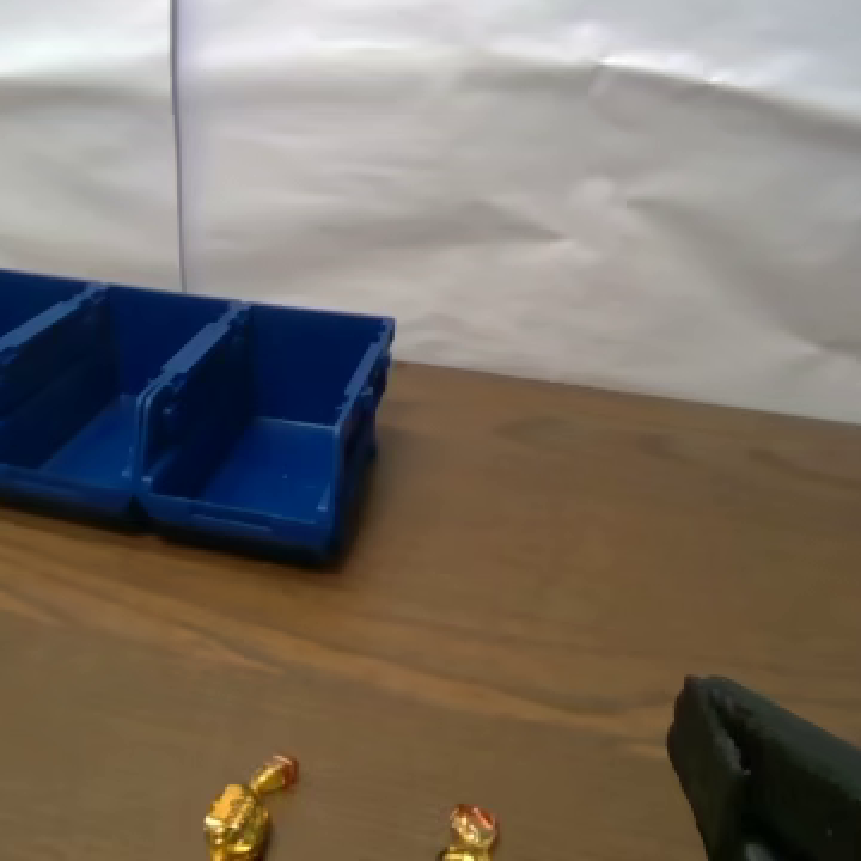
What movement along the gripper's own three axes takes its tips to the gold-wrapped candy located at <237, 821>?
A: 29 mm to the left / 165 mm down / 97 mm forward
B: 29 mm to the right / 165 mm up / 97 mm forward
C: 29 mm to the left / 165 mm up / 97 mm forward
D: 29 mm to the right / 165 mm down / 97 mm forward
A
